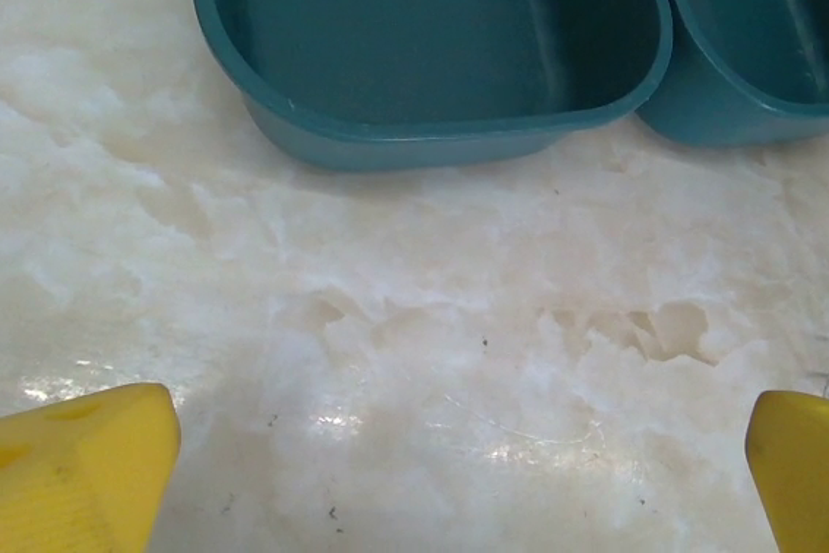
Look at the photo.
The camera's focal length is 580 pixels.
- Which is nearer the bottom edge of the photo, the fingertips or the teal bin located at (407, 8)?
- The fingertips
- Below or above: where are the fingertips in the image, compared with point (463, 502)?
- Above
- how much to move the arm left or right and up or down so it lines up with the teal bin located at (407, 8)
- Left 2.5 centimetres, up 3.9 centimetres
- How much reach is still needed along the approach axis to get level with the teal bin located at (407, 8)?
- Approx. 19.9 centimetres
